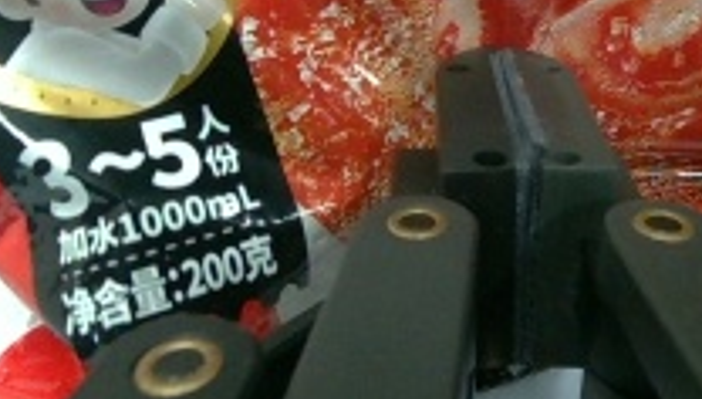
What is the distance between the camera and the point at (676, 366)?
The depth is 5.8 centimeters.
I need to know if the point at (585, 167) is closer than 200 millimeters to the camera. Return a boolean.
true
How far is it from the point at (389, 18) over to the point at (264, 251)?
It's about 3.8 centimeters.
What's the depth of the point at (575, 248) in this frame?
The point at (575, 248) sits about 8.3 centimeters away.
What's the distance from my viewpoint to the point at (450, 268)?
Around 6.9 centimeters.
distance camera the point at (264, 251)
The point at (264, 251) sits about 9.9 centimeters away.
